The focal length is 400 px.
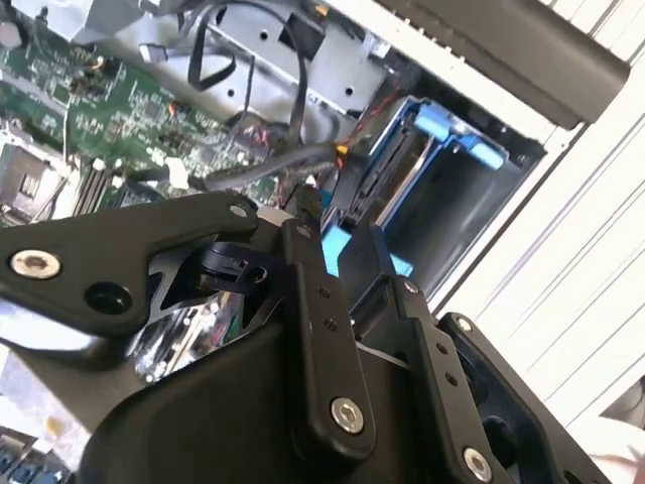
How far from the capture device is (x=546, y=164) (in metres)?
0.18

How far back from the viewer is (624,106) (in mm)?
329

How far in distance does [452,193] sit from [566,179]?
146 mm

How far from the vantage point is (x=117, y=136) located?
34.5cm

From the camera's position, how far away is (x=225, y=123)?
339 millimetres

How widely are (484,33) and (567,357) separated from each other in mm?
362

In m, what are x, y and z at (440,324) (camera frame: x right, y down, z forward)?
(0.034, 0.024, 0.114)

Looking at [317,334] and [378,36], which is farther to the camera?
[378,36]

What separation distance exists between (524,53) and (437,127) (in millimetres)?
45

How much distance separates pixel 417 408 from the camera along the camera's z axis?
79mm

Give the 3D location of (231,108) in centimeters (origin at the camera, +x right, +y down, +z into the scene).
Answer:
(-7.8, -11.4, 34.2)

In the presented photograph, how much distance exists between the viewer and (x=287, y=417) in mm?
67

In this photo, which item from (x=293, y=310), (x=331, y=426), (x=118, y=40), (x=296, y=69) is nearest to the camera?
(x=331, y=426)

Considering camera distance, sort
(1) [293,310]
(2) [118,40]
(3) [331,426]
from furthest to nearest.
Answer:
(2) [118,40] → (1) [293,310] → (3) [331,426]

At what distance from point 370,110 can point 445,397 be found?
0.670ft

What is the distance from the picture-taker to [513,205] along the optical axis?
0.19 m

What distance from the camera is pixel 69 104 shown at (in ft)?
1.12

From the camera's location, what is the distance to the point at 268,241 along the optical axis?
0.11m

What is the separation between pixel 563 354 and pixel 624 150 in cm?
20.3

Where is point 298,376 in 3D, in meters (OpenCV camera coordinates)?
(-0.004, 0.024, 0.070)

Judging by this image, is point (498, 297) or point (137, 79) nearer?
point (137, 79)

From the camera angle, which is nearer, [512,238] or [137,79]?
[137,79]

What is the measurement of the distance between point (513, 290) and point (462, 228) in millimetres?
192
